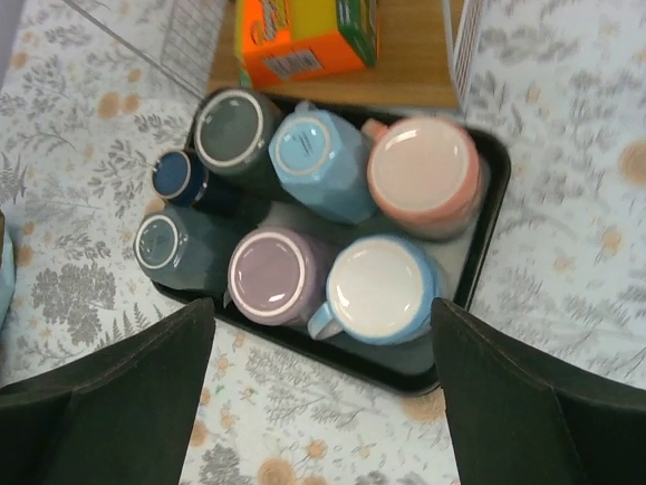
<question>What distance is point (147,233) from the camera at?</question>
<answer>15.2 inches</answer>
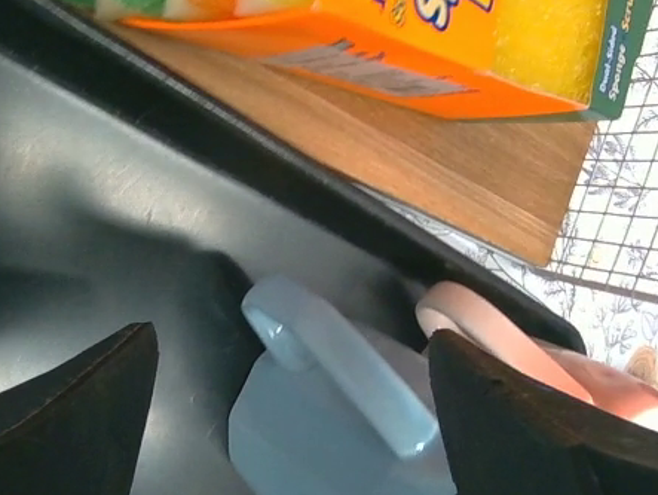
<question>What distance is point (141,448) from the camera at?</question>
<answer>7.9 inches</answer>
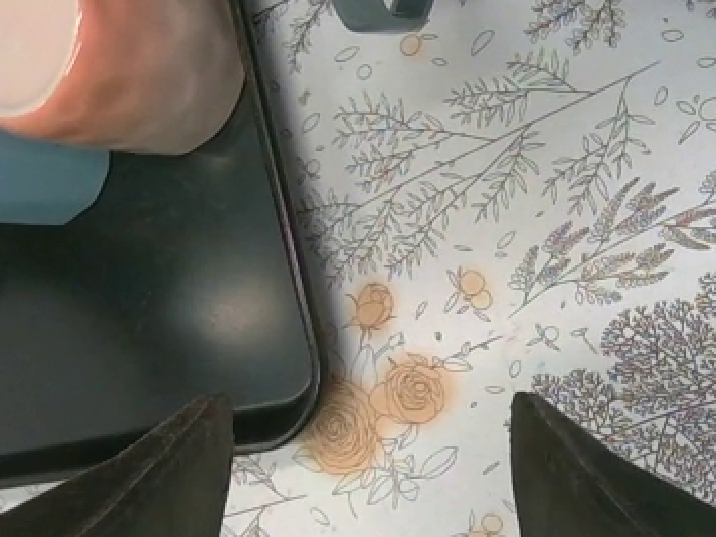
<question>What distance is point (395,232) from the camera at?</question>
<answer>12.8 inches</answer>
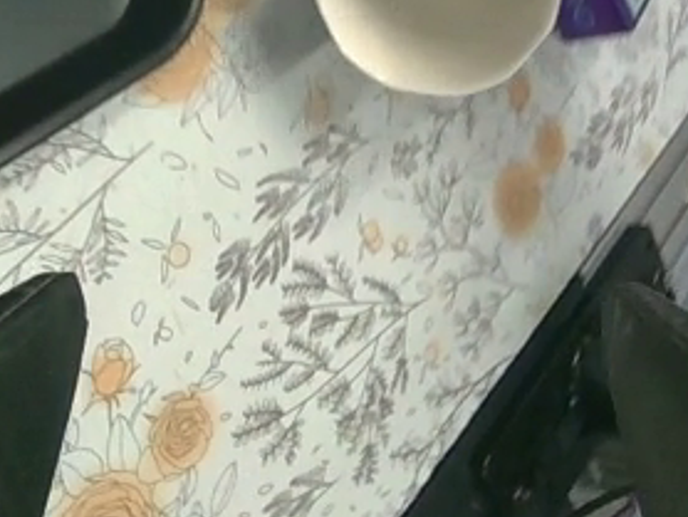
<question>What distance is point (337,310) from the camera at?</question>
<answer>16.1 inches</answer>
